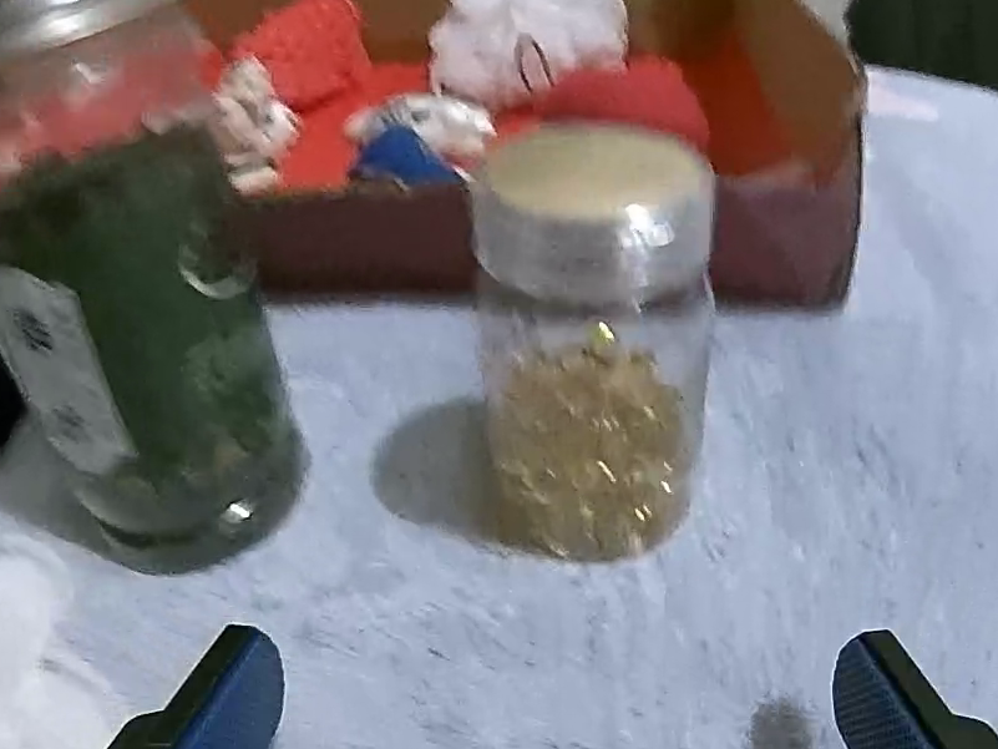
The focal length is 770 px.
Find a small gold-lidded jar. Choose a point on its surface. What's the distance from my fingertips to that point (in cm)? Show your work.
Where the fingertips would meet: at (558, 640), depth ≈ 12.9 cm
Small gold-lidded jar: at (591, 221), depth ≈ 10.9 cm
Forward = object depth - fingertip depth = 10.9 - 12.9 = -2.0 cm
Right of the fingertips ≈ 0.5 cm
Down from the fingertips ≈ -6.7 cm
Distance = sqrt(forward^2 + right^2 + down^2) = sqrt((-2.0)^2 + 0.5^2 + (-6.7)^2) = 7.0 cm
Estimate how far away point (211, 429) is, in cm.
13.9
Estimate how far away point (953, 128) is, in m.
0.341
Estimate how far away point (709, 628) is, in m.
0.141
